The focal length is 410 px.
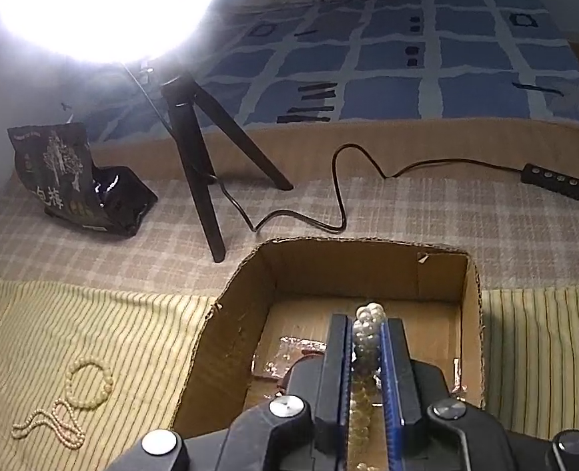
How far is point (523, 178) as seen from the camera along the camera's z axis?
366 millimetres

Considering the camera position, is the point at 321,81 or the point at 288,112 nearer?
the point at 288,112

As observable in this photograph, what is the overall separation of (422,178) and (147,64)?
0.293m

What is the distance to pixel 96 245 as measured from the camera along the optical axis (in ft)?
1.564

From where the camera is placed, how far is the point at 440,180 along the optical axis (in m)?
0.396

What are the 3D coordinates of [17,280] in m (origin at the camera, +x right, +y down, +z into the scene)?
(-0.382, 0.064, 0.478)

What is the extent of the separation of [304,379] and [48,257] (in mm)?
514

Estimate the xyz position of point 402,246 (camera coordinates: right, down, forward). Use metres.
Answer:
(0.078, 0.008, 0.278)

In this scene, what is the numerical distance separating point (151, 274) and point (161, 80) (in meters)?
0.194

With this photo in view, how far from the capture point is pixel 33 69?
26.94 inches

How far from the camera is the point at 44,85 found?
0.721 metres

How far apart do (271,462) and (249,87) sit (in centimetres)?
68.3

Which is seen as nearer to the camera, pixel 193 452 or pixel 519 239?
pixel 193 452

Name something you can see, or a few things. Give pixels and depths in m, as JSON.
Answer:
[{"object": "bed", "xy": [421, 56], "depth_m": 0.628}]

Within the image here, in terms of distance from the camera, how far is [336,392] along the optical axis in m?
0.087

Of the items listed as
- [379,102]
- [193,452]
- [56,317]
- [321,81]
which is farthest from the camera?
[321,81]

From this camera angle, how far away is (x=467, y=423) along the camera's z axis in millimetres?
71

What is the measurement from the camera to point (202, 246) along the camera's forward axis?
0.430 meters
